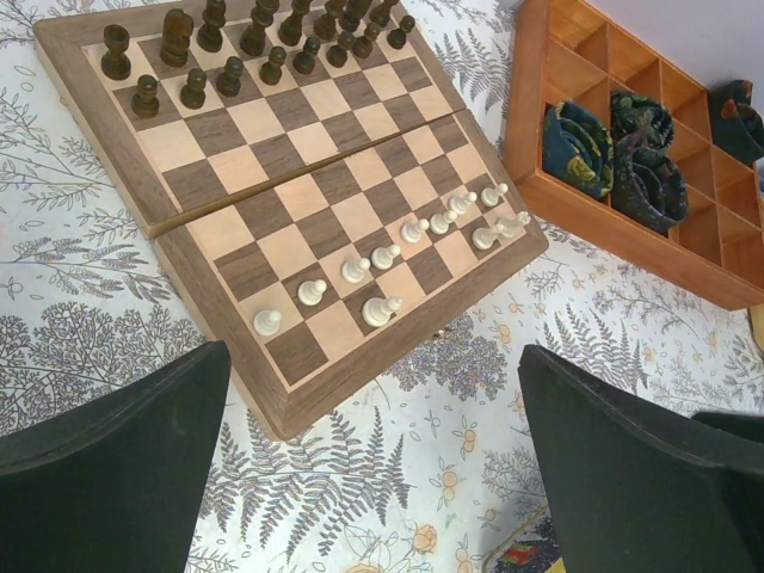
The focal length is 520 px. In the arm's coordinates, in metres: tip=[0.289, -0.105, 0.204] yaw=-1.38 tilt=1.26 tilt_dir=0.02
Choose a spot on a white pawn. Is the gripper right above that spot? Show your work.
White pawn: at (313, 287)
Spot straight below the gripper: (236, 419)
Offset right in the picture ≈ 0.033 m
Offset up in the picture ≈ 0.081 m
Picture right, in the arm's axes = (cos(yaw), sin(yaw)) = (cos(-1.38), sin(-1.38)) = (0.190, -0.982)
Picture up, in the arm's axes = (-sin(yaw), cos(yaw)) = (0.982, 0.190)
Move = offset right * picture right + offset up * picture up = 0.033 * (0.190, -0.982) + 0.081 * (0.982, 0.190) = (0.086, -0.017) m
New position = tip + move = (0.289, -0.105) + (0.086, -0.017) = (0.375, -0.122) m
Distance to move = sqrt(0.086^2 + (-0.017)^2) = 0.088 m
Lined up (within 0.02 m)? 0.088 >= 0.02, so no
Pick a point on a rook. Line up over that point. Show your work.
Rook: at (116, 66)
Spot straight below the gripper: (236, 419)
Offset right in the picture ≈ -0.100 m
Offset up in the picture ≈ 0.202 m
Picture right, in the arm's axes = (cos(yaw), sin(yaw)) = (cos(-1.38), sin(-1.38)) = (0.190, -0.982)
Picture up, in the arm's axes = (-sin(yaw), cos(yaw)) = (0.982, 0.190)
Move = offset right * picture right + offset up * picture up = -0.100 * (0.190, -0.982) + 0.202 * (0.982, 0.190) = (0.179, 0.137) m
New position = tip + move = (0.289, -0.105) + (0.179, 0.137) = (0.468, 0.032) m
Distance to move = sqrt(0.179^2 + 0.137^2) = 0.225 m
Lined up already (within 0.02 m)? 0.225 >= 0.02, so no
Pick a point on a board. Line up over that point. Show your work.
Board: at (278, 241)
Spot straight below the gripper: (236, 419)
Offset right in the picture ≈ 0.011 m
Offset up in the picture ≈ 0.112 m
Picture right, in the arm's axes = (cos(yaw), sin(yaw)) = (cos(-1.38), sin(-1.38)) = (0.190, -0.982)
Picture up, in the arm's axes = (-sin(yaw), cos(yaw)) = (0.982, 0.190)
Move = offset right * picture right + offset up * picture up = 0.011 * (0.190, -0.982) + 0.112 * (0.982, 0.190) = (0.112, 0.010) m
New position = tip + move = (0.289, -0.105) + (0.112, 0.010) = (0.401, -0.095) m
Distance to move = sqrt(0.112^2 + 0.010^2) = 0.112 m
Lined up already (within 0.02 m)? 0.112 >= 0.02, so no
